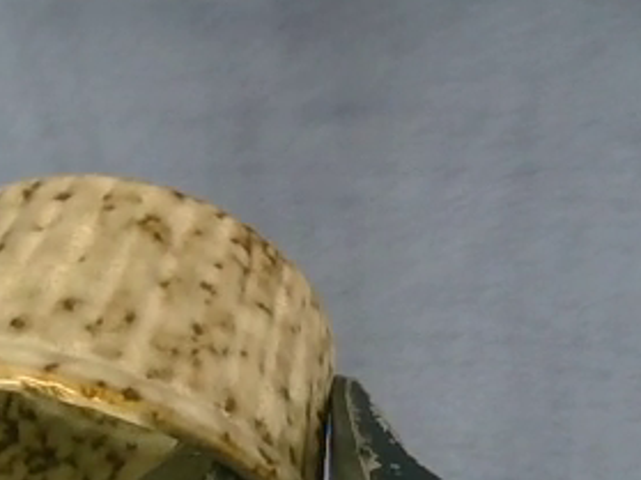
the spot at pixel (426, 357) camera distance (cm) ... 29.6
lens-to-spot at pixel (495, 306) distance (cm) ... 28.0
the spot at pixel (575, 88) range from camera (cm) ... 23.9
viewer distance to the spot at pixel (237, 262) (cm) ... 12.5
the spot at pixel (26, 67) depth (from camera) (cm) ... 27.1
